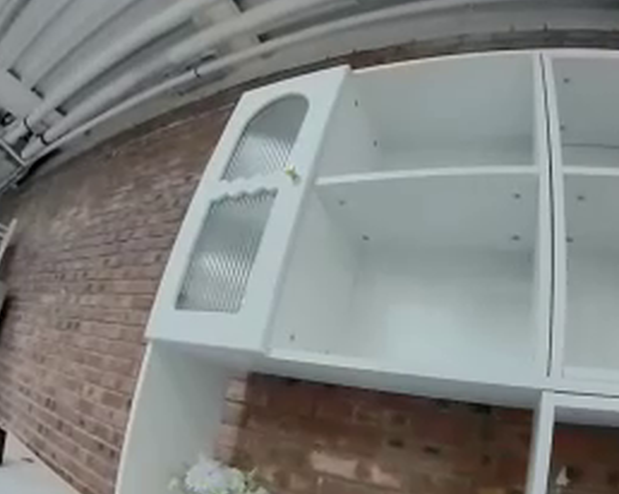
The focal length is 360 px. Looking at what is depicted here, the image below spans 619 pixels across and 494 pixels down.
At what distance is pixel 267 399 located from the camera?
873 millimetres

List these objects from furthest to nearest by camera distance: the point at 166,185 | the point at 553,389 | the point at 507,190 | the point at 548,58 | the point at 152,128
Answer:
the point at 152,128 → the point at 166,185 → the point at 548,58 → the point at 507,190 → the point at 553,389

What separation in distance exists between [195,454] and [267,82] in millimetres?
1557

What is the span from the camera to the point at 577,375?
32.4 centimetres

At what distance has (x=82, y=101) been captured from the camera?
2.277 meters

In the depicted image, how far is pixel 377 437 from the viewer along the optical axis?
69.0 cm

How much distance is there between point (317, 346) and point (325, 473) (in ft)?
1.030

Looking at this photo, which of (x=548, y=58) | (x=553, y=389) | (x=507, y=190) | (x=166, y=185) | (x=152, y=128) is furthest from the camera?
(x=152, y=128)

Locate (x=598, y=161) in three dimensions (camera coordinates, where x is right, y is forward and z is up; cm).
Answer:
(64.4, 68.3, 23.3)

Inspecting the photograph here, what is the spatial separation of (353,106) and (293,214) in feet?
1.175

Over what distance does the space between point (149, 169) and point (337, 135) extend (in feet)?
4.579

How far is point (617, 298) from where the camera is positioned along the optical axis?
527mm

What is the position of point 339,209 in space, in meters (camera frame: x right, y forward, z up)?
(0.058, 0.729, 0.074)

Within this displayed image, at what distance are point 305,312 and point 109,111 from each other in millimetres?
2190

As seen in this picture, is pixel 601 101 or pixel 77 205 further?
pixel 77 205

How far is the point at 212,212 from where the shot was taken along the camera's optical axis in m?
0.783

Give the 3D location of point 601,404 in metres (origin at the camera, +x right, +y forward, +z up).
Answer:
(0.324, 0.294, -0.164)

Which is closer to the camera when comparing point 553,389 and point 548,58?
point 553,389

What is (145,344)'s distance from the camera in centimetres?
122.4

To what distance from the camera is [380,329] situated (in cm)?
73.5

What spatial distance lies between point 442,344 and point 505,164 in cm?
45.9

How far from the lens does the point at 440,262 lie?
2.443 ft

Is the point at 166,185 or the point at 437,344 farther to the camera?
the point at 166,185
